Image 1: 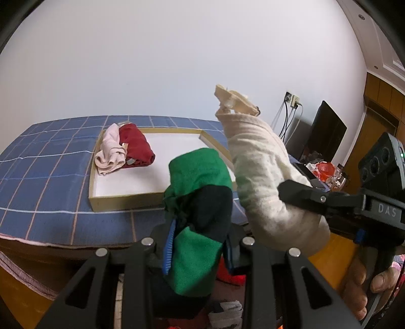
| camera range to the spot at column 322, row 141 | 36 inches. |
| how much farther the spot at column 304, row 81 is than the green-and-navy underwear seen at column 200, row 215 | 24 inches. |
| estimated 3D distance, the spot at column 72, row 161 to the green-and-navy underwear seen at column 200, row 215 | 13 inches. |
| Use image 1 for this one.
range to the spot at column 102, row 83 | 18 inches. |
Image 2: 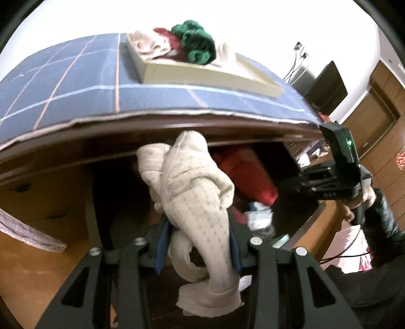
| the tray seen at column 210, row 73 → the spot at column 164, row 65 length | 3 inches. |
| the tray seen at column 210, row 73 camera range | 8 inches. |
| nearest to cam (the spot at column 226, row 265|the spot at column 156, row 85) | The spot at column 226, row 265. |
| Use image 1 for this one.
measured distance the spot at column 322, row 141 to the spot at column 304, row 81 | 19 inches. |
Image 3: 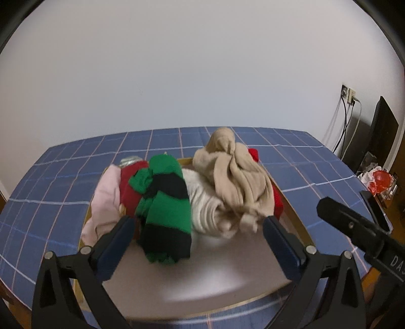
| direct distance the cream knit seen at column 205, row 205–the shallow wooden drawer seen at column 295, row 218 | 6 inches. |
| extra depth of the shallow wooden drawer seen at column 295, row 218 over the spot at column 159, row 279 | 2 inches. |
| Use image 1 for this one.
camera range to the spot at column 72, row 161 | 10 inches. |
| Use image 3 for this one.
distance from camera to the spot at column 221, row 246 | 7 inches. |
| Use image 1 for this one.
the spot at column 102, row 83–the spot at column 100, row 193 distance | 20 inches. |
